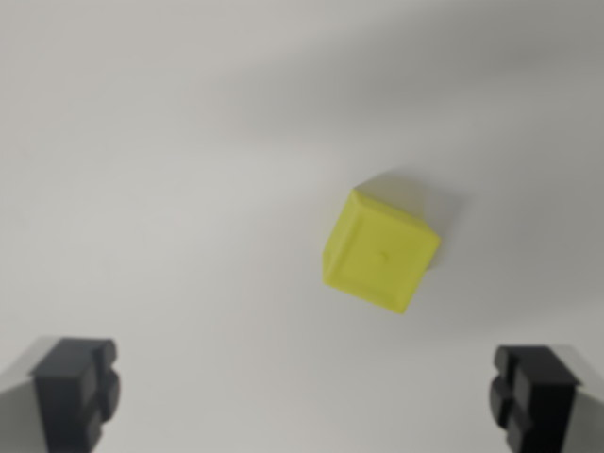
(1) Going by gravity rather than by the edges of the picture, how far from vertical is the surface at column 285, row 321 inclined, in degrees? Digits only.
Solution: 90
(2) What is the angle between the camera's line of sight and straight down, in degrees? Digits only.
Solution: 14
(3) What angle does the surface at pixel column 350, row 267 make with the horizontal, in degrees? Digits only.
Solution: 2
